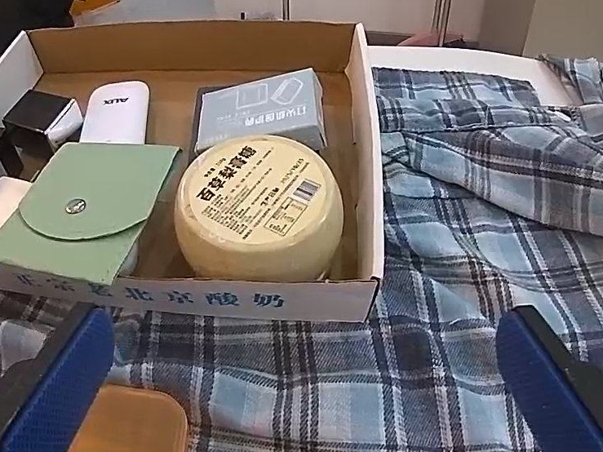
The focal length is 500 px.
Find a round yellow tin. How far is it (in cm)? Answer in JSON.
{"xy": [258, 207], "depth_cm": 20.0}
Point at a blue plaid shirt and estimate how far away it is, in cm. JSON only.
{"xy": [507, 236], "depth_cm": 25.2}
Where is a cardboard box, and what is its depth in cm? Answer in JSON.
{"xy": [156, 289], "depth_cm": 19.4}
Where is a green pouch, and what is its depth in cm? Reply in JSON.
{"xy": [82, 207], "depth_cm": 21.1}
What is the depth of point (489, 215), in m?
0.261
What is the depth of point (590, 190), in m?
0.234
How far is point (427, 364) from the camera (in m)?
0.196
